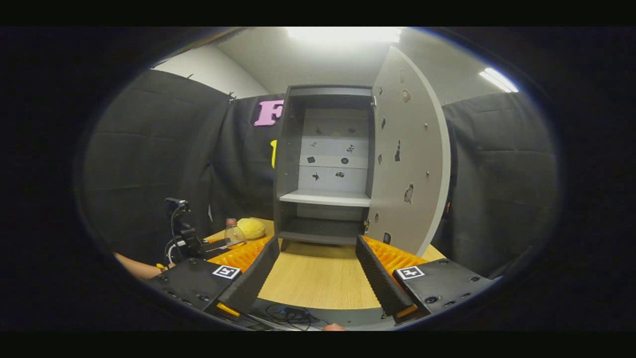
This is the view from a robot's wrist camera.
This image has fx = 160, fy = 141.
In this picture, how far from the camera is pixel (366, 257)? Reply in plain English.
About 11.6 cm.
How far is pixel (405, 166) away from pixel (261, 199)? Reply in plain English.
Approximately 83.1 cm.
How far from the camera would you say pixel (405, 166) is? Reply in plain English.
It's roughly 29.8 cm from the lens.
